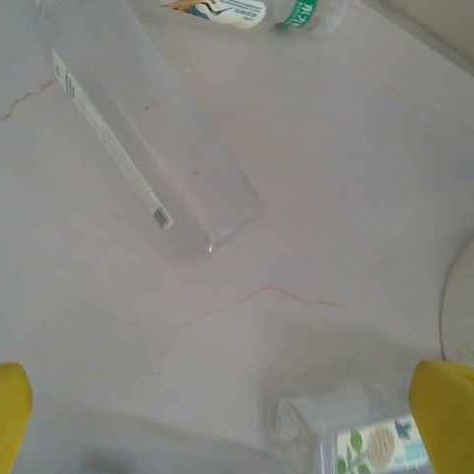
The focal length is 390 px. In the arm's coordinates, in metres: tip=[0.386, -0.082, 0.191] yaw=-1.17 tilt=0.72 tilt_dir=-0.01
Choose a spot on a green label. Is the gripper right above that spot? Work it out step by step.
Green label: pixel (298, 19)
Spot straight below the gripper: (130, 342)
Error right in the picture ~ 0.121 m
Error up in the picture ~ 0.250 m
Picture right, in the arm's axes = (cos(yaw), sin(yaw)) = (cos(-1.17), sin(-1.17)) = (0.390, -0.921)
Picture up, in the arm's axes = (-sin(yaw), cos(yaw)) = (0.921, 0.390)
Move = error right * picture right + error up * picture up = 0.121 * (0.390, -0.921) + 0.250 * (0.921, 0.390) = (0.277, -0.014) m
New position = tip + move = (0.386, -0.082) + (0.277, -0.014) = (0.663, -0.096) m
Distance to move = sqrt(0.277**2 + (-0.014)**2) = 0.277 m
Lined up (within 0.02 m)? 0.277 >= 0.02, so no
